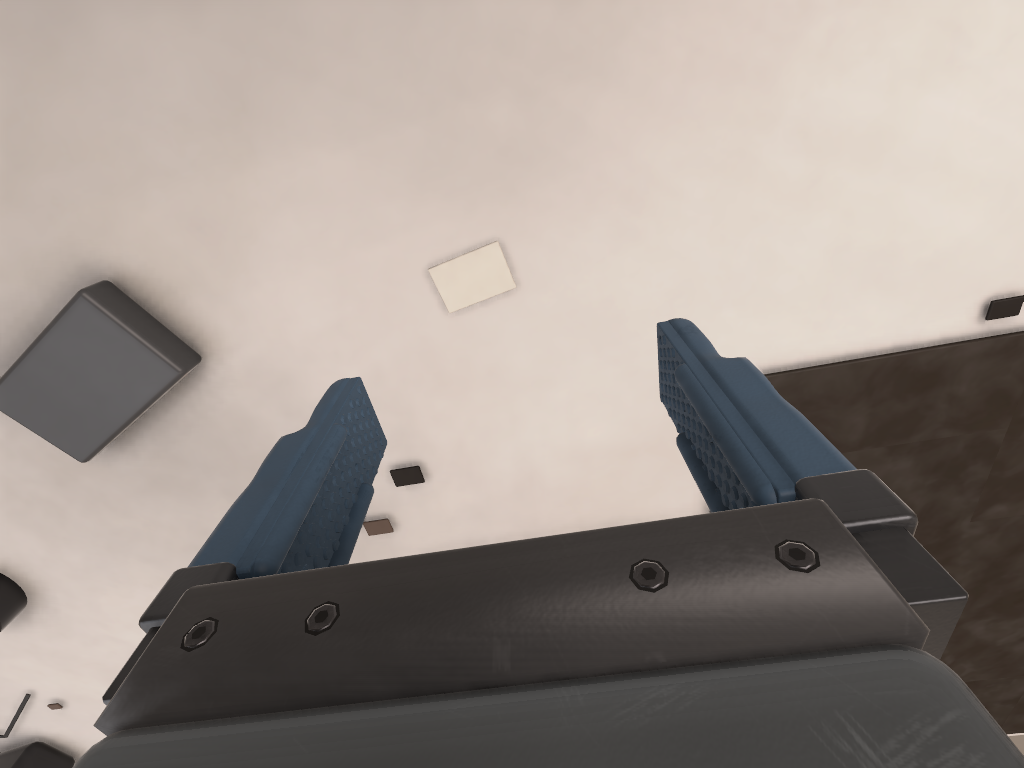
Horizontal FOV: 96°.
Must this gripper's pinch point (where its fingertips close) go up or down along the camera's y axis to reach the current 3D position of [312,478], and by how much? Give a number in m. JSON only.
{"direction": "down", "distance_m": 0.021}

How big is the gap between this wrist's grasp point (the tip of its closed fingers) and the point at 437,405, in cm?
28.4

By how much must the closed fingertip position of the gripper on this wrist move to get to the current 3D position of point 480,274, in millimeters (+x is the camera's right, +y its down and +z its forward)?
(-25, -87, 211)

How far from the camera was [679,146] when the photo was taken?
32.3cm

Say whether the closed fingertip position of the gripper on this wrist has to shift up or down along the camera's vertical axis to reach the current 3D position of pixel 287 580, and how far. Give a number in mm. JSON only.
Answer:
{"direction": "down", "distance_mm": 28}

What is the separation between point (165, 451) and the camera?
453 mm

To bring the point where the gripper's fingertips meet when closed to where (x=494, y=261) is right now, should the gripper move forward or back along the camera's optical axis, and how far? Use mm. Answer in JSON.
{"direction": "forward", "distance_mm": 206}

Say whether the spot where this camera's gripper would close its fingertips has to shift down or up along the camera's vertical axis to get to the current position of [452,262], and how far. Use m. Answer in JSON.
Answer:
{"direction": "up", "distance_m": 0.095}

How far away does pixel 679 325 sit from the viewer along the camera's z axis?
135mm

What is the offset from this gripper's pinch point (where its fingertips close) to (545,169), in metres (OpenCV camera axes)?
(0.024, -0.154, 0.176)

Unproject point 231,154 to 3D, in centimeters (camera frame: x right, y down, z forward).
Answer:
(-19.6, -16.1, 32.4)

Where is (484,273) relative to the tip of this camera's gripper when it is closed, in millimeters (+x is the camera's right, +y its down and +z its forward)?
(-22, -88, 210)

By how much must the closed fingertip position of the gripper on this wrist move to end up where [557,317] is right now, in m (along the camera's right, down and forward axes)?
(0.038, -0.056, 0.232)

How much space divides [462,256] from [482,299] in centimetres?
3.7

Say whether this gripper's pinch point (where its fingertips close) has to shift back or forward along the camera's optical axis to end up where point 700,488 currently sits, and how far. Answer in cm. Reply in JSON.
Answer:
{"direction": "back", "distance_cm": 3.9}

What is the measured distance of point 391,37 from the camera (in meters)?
0.29

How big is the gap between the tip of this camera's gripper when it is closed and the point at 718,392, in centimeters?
6.7

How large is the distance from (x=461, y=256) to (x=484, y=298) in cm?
3.8

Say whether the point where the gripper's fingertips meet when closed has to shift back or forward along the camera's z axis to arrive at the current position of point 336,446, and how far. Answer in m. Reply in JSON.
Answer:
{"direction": "back", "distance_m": 0.032}

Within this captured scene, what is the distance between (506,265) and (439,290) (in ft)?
0.19
